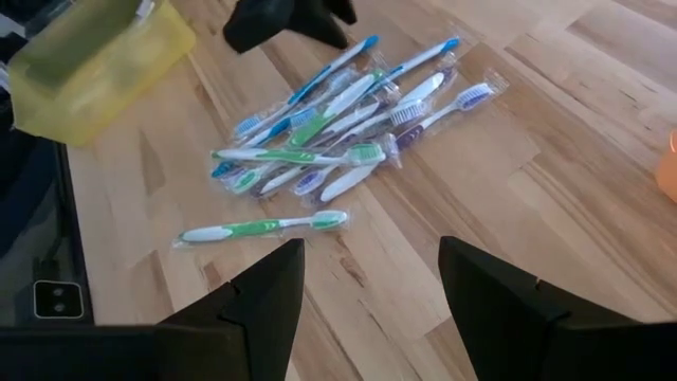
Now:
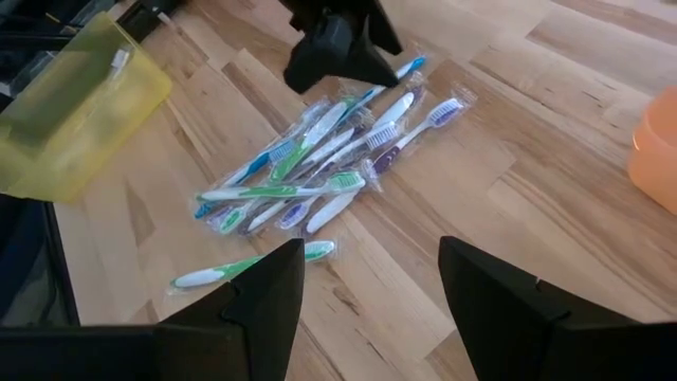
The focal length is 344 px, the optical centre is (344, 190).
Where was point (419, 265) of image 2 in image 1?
[429, 244]
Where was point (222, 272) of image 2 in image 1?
[230, 231]
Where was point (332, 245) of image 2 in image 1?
[345, 215]
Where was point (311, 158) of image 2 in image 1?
[332, 127]
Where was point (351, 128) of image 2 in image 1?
[376, 102]
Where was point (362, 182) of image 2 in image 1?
[382, 156]
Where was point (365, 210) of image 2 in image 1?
[381, 185]
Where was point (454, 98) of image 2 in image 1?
[485, 83]
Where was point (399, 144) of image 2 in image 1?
[423, 123]
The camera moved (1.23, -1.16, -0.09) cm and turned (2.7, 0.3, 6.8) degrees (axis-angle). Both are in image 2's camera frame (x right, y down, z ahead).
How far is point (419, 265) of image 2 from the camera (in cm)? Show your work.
In image 1: (429, 244)
Lens distortion: small
Without the rotation = (429, 244) rotated by (-2.7, -0.3, -6.8) degrees = (435, 250)
Parallax in x = 435 − 419 = 16 px
Pixels from centre = 435 − 344 = 91 px
Depth = (focal length × move right − pixels from centre × move ahead) / parallax = (344 × 1.23 − 91 × (-0.09)) / 16 = (423.12 − (-8.19)) / 16 = 431.31 / 16 = 27.0 cm
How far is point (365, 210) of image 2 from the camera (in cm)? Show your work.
In image 1: (381, 185)
Lens distortion: small
Without the rotation = (381, 185) rotated by (-2.7, -0.3, -6.8) degrees = (379, 197)
Parallax in x = 379 − 365 = 14 px
Pixels from centre = 379 − 344 = 35 px
Depth = (focal length × move right − pixels from centre × move ahead) / parallax = (344 × 1.23 − 35 × (-0.09)) / 14 = (423.12 − (-3.15)) / 14 = 426.27 / 14 = 30.4 cm
